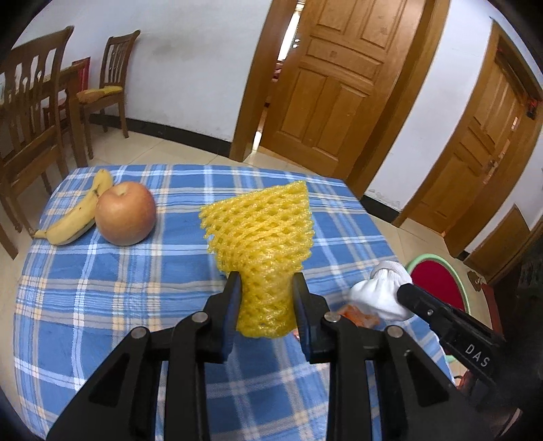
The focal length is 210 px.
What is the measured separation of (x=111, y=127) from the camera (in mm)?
1392

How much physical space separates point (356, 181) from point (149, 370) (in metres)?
1.480

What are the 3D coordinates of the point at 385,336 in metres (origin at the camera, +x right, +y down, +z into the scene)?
(0.044, 0.042, 0.061)

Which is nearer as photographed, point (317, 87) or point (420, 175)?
point (420, 175)

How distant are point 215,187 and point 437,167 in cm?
148.0

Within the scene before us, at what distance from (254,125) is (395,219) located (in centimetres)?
127.0

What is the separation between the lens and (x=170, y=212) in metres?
0.248

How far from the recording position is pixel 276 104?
1429 millimetres

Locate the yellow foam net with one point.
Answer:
(261,237)

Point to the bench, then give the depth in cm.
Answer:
(135, 282), 17.2 cm

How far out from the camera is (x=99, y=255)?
0.173 m

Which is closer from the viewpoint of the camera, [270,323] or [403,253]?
[270,323]

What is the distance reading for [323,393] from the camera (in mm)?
145

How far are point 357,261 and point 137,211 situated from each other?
28.6cm

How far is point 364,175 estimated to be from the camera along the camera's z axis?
126.5 cm

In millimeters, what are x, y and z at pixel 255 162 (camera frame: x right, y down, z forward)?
(-103, -455, 1488)

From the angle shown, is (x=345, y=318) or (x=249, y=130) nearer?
(x=345, y=318)

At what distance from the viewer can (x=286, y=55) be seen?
3.753ft

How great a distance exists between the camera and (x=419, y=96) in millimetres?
808
